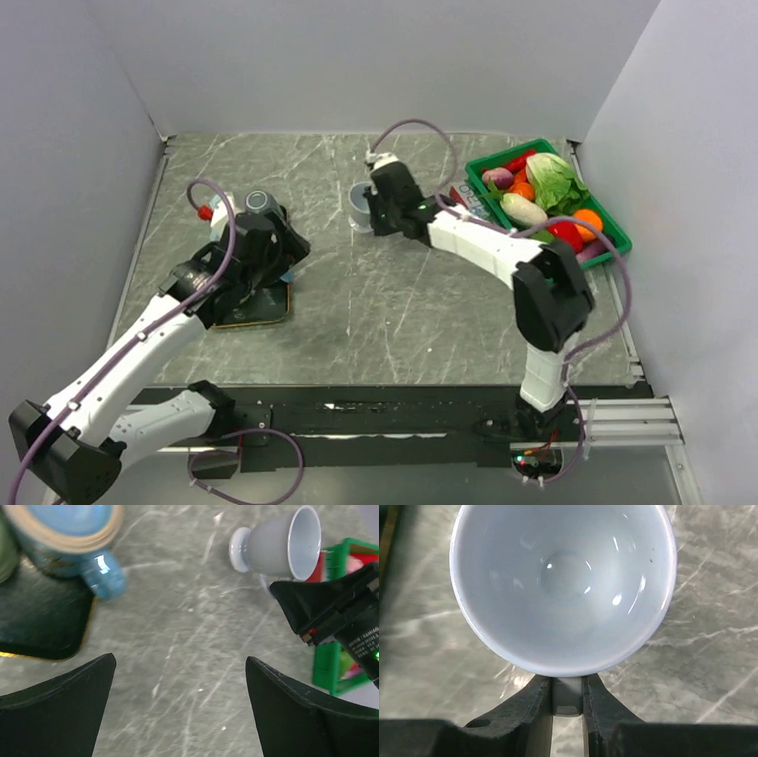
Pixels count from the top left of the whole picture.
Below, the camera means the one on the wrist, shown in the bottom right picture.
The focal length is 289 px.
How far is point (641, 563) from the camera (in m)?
0.124
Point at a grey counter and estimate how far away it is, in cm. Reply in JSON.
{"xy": [734, 608], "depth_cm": 25.1}
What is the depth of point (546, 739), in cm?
11.2
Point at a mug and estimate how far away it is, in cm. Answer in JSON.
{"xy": [565, 571], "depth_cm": 15.7}
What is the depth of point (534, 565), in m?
0.151
